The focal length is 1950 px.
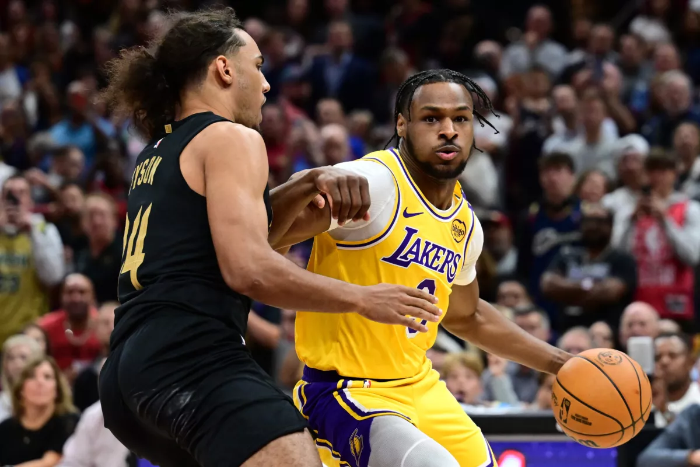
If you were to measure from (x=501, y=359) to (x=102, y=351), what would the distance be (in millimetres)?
3583

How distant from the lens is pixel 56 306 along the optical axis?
18.5 metres

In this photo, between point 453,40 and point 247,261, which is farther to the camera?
point 453,40

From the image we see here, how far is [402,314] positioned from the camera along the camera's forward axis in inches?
249

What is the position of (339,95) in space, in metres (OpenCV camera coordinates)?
(-0.13, -1.62, 22.89)

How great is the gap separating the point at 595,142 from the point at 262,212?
1293 centimetres

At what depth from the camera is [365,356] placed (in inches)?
306

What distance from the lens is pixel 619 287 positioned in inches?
627

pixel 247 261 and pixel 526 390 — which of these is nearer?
pixel 247 261

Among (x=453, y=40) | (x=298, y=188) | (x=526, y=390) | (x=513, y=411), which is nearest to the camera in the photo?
(x=298, y=188)

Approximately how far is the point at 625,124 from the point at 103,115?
6.94 metres

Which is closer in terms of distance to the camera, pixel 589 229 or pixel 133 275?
pixel 133 275

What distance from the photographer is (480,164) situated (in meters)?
18.9

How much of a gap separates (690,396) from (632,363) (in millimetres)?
5527

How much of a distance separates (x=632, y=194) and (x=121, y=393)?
11.6 metres

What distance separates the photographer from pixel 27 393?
45.2 ft

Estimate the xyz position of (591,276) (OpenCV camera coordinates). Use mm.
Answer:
(1992, 359, 16125)

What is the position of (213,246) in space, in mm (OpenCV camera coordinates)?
(-443, 42, 6316)

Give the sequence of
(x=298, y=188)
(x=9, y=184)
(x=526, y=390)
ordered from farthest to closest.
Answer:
(x=9, y=184), (x=526, y=390), (x=298, y=188)

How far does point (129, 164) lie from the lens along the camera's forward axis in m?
21.6

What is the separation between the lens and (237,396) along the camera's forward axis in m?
6.02

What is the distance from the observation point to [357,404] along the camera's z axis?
754cm

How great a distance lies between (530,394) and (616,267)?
1.87 meters
